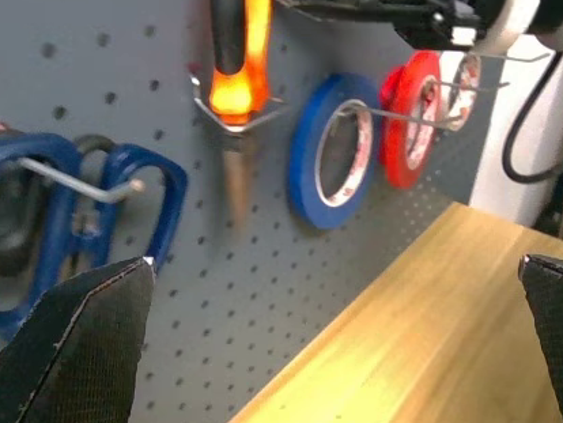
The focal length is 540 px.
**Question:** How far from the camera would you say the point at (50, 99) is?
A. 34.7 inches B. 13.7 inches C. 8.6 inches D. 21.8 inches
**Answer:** C. 8.6 inches

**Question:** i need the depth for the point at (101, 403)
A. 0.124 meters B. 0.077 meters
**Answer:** B. 0.077 meters

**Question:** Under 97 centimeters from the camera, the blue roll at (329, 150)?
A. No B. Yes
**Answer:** B. Yes

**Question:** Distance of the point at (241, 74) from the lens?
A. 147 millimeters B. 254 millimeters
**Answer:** B. 254 millimeters

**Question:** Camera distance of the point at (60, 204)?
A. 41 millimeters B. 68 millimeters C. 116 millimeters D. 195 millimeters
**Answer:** D. 195 millimeters

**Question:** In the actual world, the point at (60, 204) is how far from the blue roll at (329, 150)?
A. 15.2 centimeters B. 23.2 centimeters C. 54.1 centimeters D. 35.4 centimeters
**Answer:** B. 23.2 centimeters

